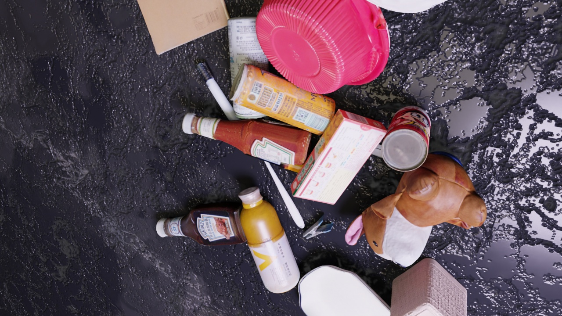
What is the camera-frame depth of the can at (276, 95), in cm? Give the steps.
Edge pixels: (234, 79), (330, 120)
Actual size parallel to the image plane ≈ 15.0 cm
Size in the image = √((330 − 234)² + (120 − 79)²) = 104 px
Focal length ≈ 400 px
Depth = focal length × actual size / size in the image = 400 × 15.0 / 104 = 57.7 cm
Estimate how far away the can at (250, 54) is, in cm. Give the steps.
Edge pixels: (246, 17), (252, 118)
Actual size parallel to the image plane ≈ 15.4 cm
Size in the image = √((252 − 246)² + (118 − 17)²) = 101 px
Depth = focal length × actual size / size in the image = 400 × 15.4 / 101 = 61.0 cm
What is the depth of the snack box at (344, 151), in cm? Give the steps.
Edge pixels: (365, 117), (312, 201)
Actual size parallel to the image plane ≈ 14.8 cm
Size in the image = √((365 − 312)² + (201 − 117)²) = 99 px
Depth = focal length × actual size / size in the image = 400 × 14.8 / 99 = 59.8 cm
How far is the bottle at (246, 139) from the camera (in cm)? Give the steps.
Edge pixels: (182, 123), (307, 150)
Actual size parallel to the image plane ≈ 20.4 cm
Size in the image = √((307 − 182)² + (150 − 123)²) = 128 px
Depth = focal length × actual size / size in the image = 400 × 20.4 / 128 = 63.7 cm
